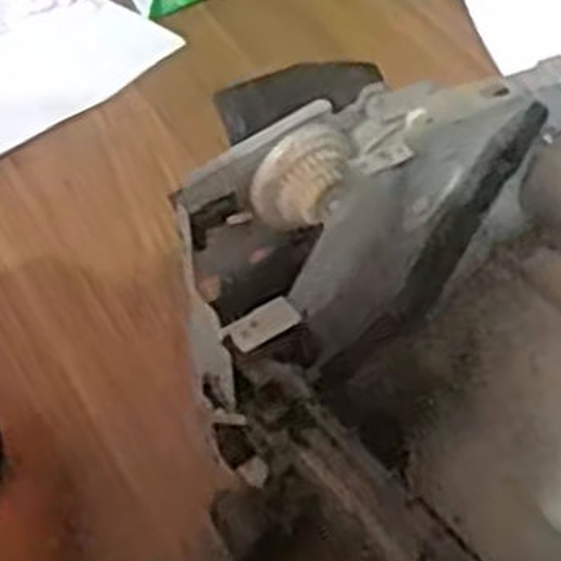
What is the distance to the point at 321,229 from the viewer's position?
382 mm

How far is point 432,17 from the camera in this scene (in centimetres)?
70.2

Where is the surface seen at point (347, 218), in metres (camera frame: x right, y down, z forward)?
(0.023, -0.022, 0.387)

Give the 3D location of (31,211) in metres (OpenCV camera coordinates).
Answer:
(-0.134, -0.037, 0.598)

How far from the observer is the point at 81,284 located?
22.53 inches

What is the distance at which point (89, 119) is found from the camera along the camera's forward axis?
0.644 meters

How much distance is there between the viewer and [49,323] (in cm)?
56.3

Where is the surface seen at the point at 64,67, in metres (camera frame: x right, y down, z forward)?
(-0.131, -0.129, 0.667)

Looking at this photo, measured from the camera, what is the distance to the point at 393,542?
15.14 inches

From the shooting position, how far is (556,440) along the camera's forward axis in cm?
44.4

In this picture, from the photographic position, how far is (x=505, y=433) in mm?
451

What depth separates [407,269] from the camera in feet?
1.414
